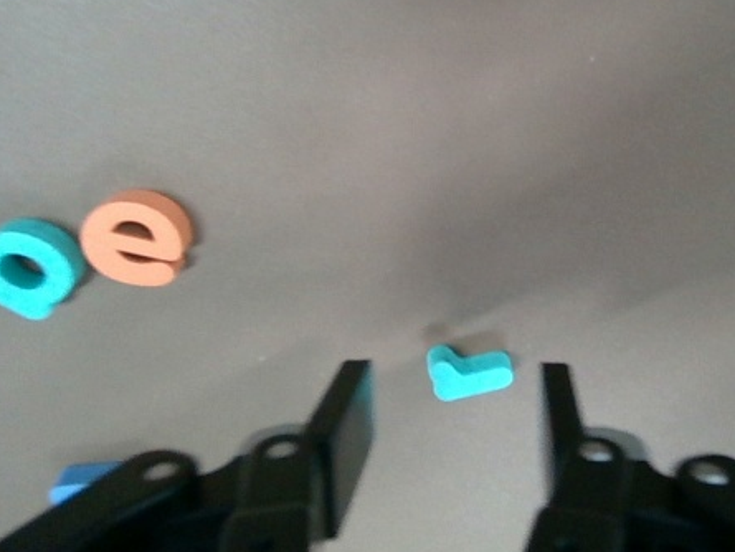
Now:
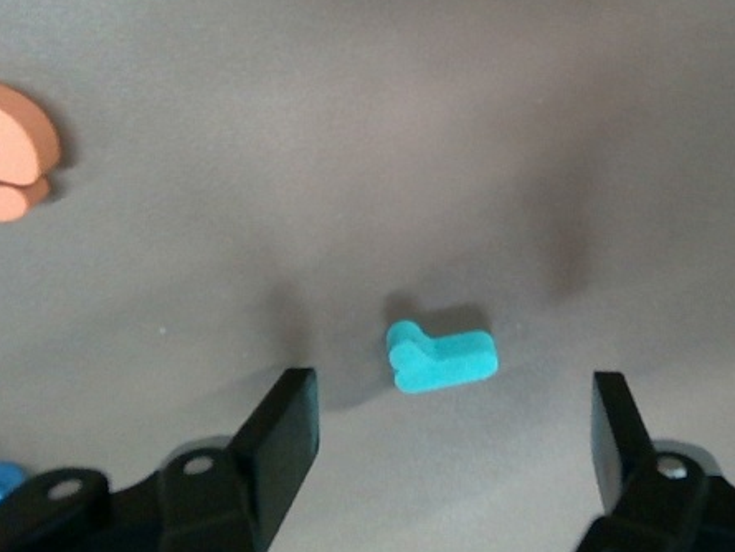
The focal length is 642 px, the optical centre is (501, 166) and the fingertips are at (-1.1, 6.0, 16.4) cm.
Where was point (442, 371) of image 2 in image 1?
[470, 383]
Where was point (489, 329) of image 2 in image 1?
[506, 349]
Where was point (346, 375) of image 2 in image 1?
[399, 386]
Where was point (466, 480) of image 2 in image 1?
[495, 469]
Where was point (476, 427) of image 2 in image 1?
[500, 426]
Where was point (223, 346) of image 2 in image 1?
[307, 368]
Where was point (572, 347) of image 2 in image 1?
[574, 358]
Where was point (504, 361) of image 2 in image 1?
[519, 372]
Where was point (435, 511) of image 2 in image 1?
[472, 495]
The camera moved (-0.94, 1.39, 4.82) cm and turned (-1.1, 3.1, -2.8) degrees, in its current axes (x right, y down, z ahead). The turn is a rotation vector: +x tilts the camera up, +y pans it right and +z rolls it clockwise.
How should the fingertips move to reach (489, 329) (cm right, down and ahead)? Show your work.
Match in image 1: (506, 349)
Lens distortion: small
Without the rotation = (506, 349) rotated by (1.1, -3.1, 2.8) degrees = (463, 335)
Shift in x = 463 - 489 = -26 px
Pixels from centre = 463 - 501 = -38 px
Depth = (focal length · move right - pixels from centre · move ahead) / shift = (642 · (-0.94) - (-38) · 4.82) / (-26) = (-603.48 - (-183.16)) / (-26) = -420.32 / (-26) = 16.2 cm
Right of the camera = (x - centre x) · depth / focal length = (489 - 501) · 16.2 / 642 = -0.3 cm
Down from the camera = (y - centre y) · depth / focal length = (329 - 166) · 16.2 / 642 = 4.1 cm
From the fingertips = (right, down, depth) - fingertips = (-0.3, 4.1, 16.2) - (-1.1, 6.0, 16.4) = (0.8, -1.9, -0.2) cm
If I closed now, would that point be between the fingertips? no
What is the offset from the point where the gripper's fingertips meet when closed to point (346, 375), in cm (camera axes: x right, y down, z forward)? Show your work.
Match in image 1: (399, 386)
Lens distortion: small
Without the rotation = (399, 386) rotated by (1.1, -3.1, 2.8) degrees = (353, 368)
Shift in x = 353 - 346 = 7 px, too small to triangulate
Estimated depth ≈ 16.0 cm
Right of the camera = (x - centre x) · depth / focal length = (346 - 501) · 16.0 / 642 = -3.9 cm
Down from the camera = (y - centre y) · depth / focal length = (375 - 166) · 16.0 / 642 = 5.2 cm
From the fingertips = (right, down, depth) - fingertips = (-3.9, 5.2, 16.0) - (-1.1, 6.0, 16.4) = (-2.8, -0.8, -0.4) cm
If I closed now, would that point be between the fingertips? maybe
